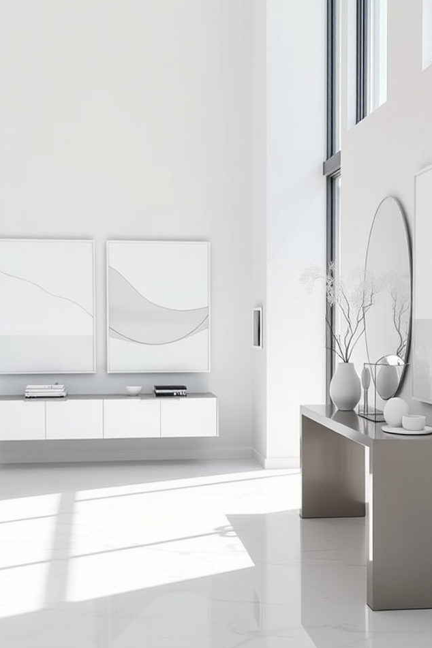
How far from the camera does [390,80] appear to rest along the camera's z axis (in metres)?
5.16

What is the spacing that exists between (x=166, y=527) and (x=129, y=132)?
403cm

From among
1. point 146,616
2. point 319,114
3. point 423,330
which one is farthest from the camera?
point 319,114

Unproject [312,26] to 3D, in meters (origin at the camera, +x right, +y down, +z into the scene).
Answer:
(0.84, -2.59, 7.49)

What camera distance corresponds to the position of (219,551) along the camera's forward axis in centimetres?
459

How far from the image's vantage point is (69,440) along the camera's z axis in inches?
298

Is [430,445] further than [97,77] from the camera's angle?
No

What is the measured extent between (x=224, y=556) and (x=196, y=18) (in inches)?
209

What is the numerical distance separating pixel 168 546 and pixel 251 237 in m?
3.88

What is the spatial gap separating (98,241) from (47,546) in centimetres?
364

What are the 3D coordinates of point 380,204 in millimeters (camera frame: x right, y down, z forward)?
(1012, -735, 5228)

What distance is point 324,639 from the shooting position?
3.27m

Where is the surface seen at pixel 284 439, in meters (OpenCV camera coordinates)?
(0.60, 1.01, 7.34)

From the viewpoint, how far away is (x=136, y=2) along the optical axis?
7819 millimetres

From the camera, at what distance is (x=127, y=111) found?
7.77m

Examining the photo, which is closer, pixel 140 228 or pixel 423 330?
pixel 423 330

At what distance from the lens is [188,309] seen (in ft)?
25.4

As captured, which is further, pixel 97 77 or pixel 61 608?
pixel 97 77

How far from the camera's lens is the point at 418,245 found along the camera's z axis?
4581 mm

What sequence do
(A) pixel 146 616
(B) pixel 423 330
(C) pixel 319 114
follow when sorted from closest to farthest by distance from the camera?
(A) pixel 146 616, (B) pixel 423 330, (C) pixel 319 114

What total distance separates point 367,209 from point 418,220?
100 centimetres

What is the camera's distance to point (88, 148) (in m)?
7.70

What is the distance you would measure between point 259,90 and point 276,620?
5324 mm
